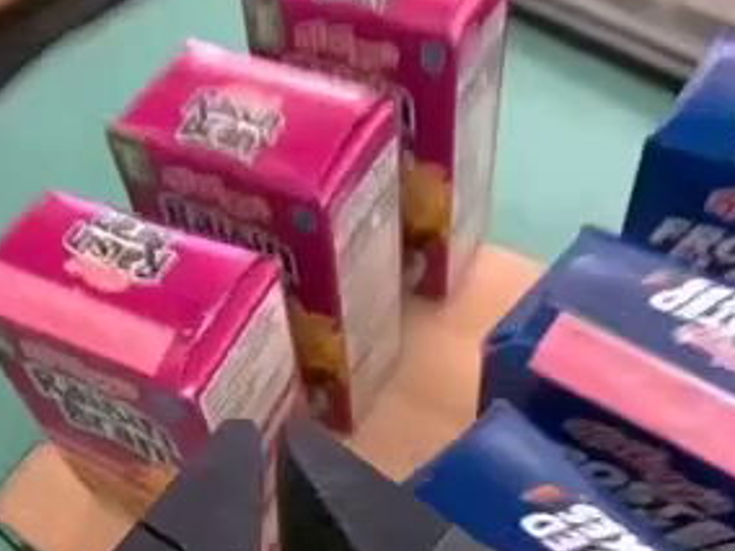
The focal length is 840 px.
Prompt: Compute the depth of the pink boxes at (143, 327) in camera coordinates. (Unit: millimetres) Answer in a sentence.
Response: By my estimate, the pink boxes at (143, 327) are 183 mm from the camera.

Prompt: What's the camera-distance offset of the point at (350, 76) beyond the point at (89, 399) in millimetres? Answer in a sentence.
Response: Subtracting the depth of the point at (89, 399) from that of the point at (350, 76) gives 62 mm.

Prompt: Between the point at (505, 492) and the point at (443, 151), which is nearer the lens? Answer in a sentence.
Response: Looking at the point at (443, 151) and the point at (505, 492), the camera sits closer to the point at (505, 492).

Prompt: Now find how far the pink boxes at (143, 327) is from the point at (89, 399). (Unit: millimetres) Answer in a sentence.
Response: The segment joining the point at (89, 399) and the pink boxes at (143, 327) has a length of 39 mm.

Prompt: Is the point at (407, 500) or is the point at (63, 71) the farther one from the camera? Answer in a sentence.
Response: For the point at (407, 500) versus the point at (63, 71), the deeper object is the point at (63, 71).

Prompt: Estimate depth: the point at (539, 490). (Unit: millimetres) Tell me briefly.
Response: The point at (539, 490) sits 156 mm from the camera.

Prompt: How much is the distance from the point at (443, 151) to the point at (350, 76) in millimetres? Answer in a sentence.
Response: The segment joining the point at (443, 151) and the point at (350, 76) has a length of 37 mm.

